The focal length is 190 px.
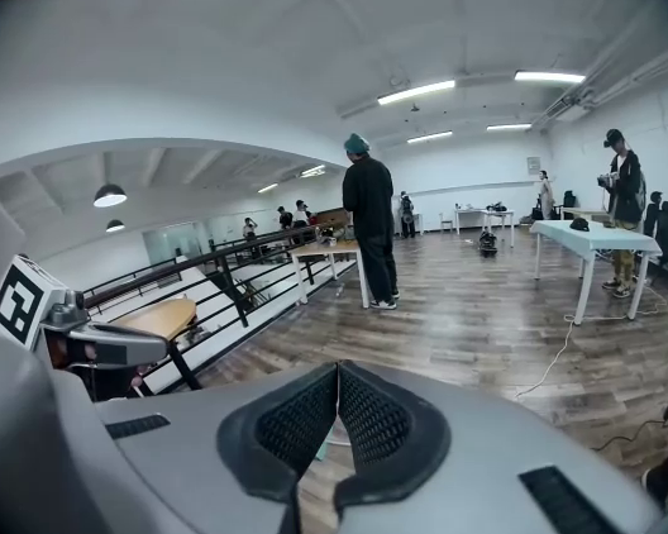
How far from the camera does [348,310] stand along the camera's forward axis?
2229 mm

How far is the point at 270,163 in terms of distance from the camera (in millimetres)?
5824

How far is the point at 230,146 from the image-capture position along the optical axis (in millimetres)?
1904

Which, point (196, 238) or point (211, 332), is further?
point (196, 238)

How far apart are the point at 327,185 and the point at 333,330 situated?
6.715m

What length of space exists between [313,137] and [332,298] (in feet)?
9.440

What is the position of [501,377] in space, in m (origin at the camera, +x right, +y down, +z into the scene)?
(1.074, 0.719, 0.883)

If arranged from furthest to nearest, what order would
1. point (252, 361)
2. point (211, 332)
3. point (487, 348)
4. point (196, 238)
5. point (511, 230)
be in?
point (196, 238) > point (511, 230) > point (211, 332) > point (252, 361) > point (487, 348)

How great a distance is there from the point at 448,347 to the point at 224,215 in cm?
695.1

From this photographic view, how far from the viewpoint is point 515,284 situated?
1.874 m

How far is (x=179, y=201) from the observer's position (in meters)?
5.038

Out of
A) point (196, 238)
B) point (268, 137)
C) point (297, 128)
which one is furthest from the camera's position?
point (196, 238)

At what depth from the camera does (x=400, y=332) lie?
5.385ft

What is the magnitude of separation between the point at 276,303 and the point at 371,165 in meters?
2.108

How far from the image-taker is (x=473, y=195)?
17.066 feet

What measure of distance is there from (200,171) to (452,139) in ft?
26.451

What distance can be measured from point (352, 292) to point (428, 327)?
1.290 m

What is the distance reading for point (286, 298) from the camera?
274.0 centimetres

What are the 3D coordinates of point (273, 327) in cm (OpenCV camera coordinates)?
(-70.8, 70.7, 214.4)

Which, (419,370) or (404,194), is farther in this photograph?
(404,194)

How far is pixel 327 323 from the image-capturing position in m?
2.044

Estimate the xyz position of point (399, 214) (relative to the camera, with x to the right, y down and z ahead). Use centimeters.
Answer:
(236.1, -191.2, 657.4)

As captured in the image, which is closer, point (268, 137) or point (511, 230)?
point (268, 137)
